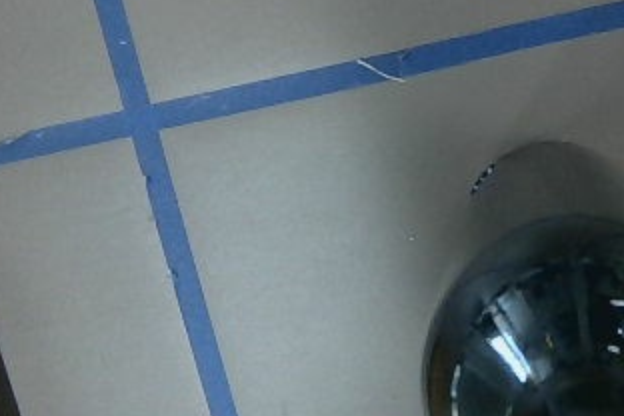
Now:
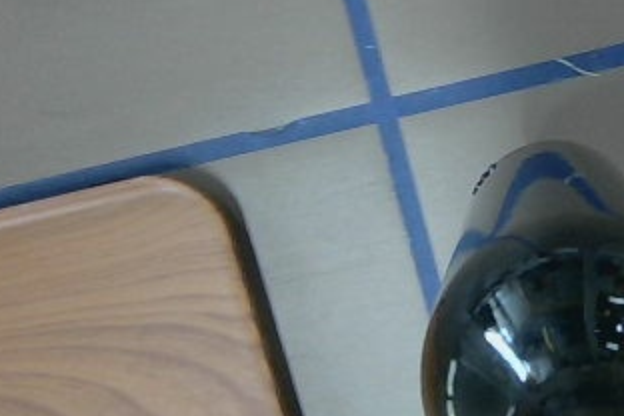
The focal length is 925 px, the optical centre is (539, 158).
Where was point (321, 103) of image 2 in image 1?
[58, 108]
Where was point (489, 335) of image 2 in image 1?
moved
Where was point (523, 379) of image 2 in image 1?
moved
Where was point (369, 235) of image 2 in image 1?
[122, 272]
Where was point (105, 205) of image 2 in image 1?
out of view
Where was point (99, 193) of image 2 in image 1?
out of view
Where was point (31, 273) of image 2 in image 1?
out of view
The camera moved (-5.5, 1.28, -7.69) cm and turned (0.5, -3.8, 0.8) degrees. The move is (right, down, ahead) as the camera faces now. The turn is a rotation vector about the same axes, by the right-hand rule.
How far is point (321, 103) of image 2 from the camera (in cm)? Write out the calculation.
In image 1: (58, 108)
Lens distortion: small
Without the rotation = (58, 108) rotated by (-0.5, 3.8, -0.8) degrees = (133, 124)
Disparity in x = 133 − 321 = -188 px
Pixels from centre = 133 − 539 = -406 px
Depth = (focal length × move right − pixels from centre × move ahead) ÷ disparity = (925 × (-5.5) − (-406) × (-7.69)) ÷ (-188) = (-5087.5 − 3122.14) ÷ (-188) = -8209.64 ÷ (-188) = 43.7 cm
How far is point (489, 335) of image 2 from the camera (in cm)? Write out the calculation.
In image 1: it moved, so can't triangulate
Depth ≈ 19.7 cm
